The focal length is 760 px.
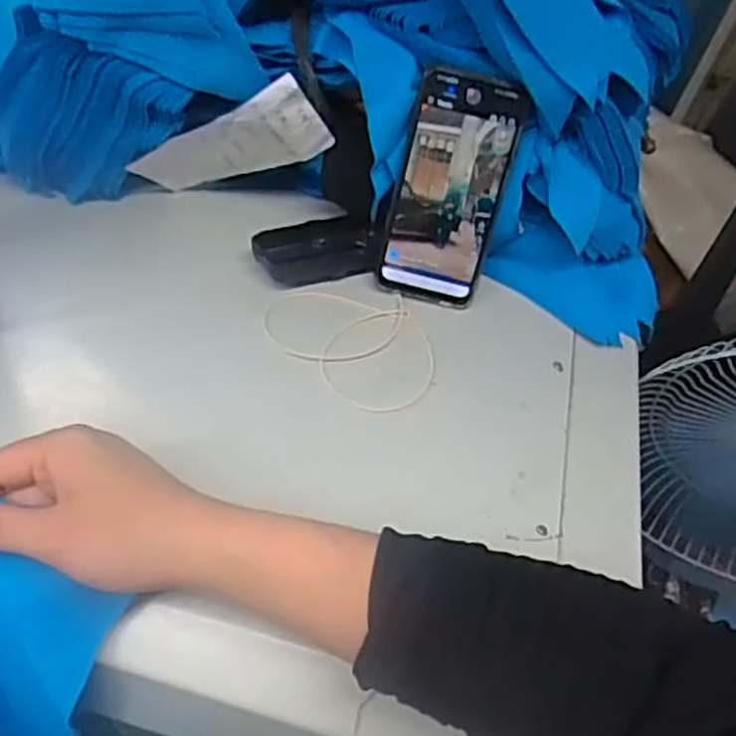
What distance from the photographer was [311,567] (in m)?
0.334

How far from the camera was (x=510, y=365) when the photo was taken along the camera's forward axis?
1.802 ft

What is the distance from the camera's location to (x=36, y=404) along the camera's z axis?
46.4 centimetres

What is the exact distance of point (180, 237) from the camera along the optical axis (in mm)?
597

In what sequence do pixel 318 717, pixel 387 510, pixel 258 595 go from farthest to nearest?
pixel 387 510
pixel 318 717
pixel 258 595

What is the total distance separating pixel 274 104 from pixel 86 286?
0.191 metres

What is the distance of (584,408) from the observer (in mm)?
524

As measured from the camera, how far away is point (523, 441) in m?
0.496

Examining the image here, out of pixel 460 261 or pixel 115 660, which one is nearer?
pixel 115 660

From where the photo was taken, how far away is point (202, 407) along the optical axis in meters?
0.477

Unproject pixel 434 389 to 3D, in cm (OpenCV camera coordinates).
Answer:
(4.5, 1.5, 51.9)

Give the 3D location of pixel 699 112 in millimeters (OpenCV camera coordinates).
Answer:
(1011, -777, 2308)

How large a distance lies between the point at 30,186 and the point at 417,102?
12.81 inches

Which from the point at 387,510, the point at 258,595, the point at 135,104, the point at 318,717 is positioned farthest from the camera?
the point at 135,104

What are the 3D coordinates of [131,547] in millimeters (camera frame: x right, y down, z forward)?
(-103, 78, 331)

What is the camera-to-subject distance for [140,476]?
1.149 feet

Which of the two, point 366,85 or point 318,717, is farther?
point 366,85

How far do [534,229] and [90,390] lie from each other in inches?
13.90

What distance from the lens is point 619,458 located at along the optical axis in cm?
49.0

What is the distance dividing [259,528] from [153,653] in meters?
0.100

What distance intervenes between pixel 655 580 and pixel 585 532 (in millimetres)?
493

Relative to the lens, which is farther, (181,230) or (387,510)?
(181,230)

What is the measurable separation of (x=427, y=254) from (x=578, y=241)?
0.381 ft
